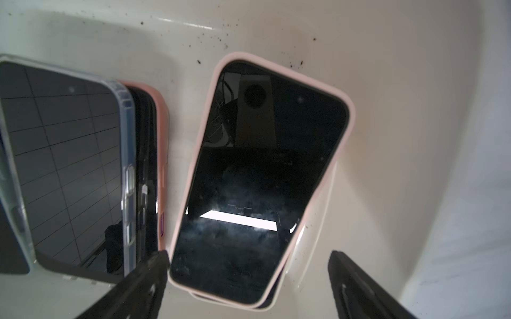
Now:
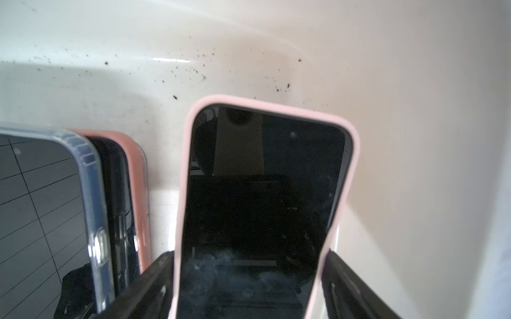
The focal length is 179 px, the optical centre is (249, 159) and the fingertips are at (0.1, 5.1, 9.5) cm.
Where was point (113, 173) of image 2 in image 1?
[143, 122]
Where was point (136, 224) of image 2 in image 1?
[158, 167]
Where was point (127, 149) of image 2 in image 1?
[156, 100]
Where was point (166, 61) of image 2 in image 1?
[194, 26]
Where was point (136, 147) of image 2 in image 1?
[163, 101]
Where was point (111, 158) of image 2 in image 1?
[142, 108]
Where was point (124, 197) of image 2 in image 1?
[151, 142]
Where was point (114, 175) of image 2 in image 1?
[143, 124]
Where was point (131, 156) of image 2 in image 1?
[159, 107]
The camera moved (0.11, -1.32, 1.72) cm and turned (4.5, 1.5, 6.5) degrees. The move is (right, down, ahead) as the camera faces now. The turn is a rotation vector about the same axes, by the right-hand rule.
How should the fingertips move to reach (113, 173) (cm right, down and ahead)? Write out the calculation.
In image 1: (143, 122)
Lens distortion: small, but non-square pixels can throw off triangulation
Depth by eye ≈ 9.5 cm
Right of the camera = (x − centre x) × depth ÷ focal length = (113 − 249) × 9.5 ÷ 179 = -7.2 cm
Down from the camera = (y − centre y) × depth ÷ focal length = (173 − 159) × 9.5 ÷ 179 = 0.7 cm
Offset = (right, down, depth) − fingertips = (-7.2, 0.7, 9.5) − (0.1, 5.1, 9.5) = (-7.3, -4.4, 0.0) cm
Would closing now pinch that exact spot? no
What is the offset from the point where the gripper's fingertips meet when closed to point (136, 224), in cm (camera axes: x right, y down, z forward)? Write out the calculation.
In image 1: (158, 167)
Lens distortion: small, but non-square pixels can throw off triangulation
Depth by eye ≈ 10.5 cm
Right of the camera ≈ -6.6 cm
Down from the camera ≈ 3.6 cm
Offset = (right, down, depth) − fingertips = (-6.6, 3.6, 10.5) − (0.1, 5.1, 9.5) = (-6.7, -1.5, 1.0) cm
Would closing now pinch that exact spot? no
